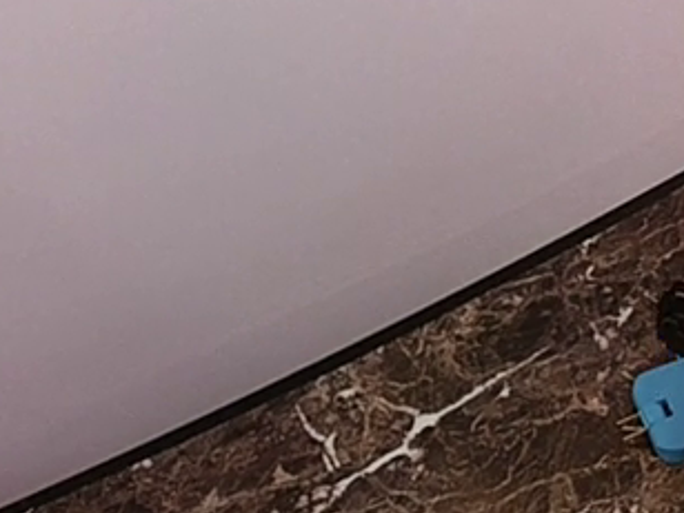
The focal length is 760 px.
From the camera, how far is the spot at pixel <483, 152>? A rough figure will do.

22 inches

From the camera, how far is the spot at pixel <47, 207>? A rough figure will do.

19 inches

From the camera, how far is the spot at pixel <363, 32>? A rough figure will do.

19 inches

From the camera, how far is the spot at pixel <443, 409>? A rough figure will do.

20 inches

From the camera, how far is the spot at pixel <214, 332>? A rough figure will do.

22 inches

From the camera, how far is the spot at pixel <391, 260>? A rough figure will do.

23 inches

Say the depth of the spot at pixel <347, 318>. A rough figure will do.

24 inches

